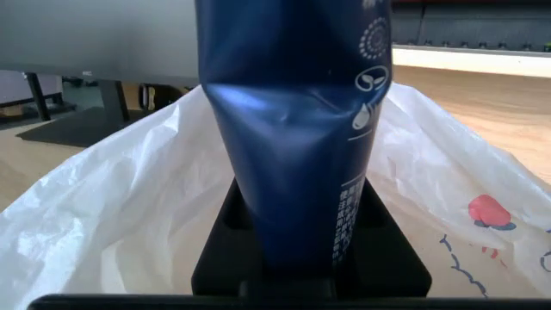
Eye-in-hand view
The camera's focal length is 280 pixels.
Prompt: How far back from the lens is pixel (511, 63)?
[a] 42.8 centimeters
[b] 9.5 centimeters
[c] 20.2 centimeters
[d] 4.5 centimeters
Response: c

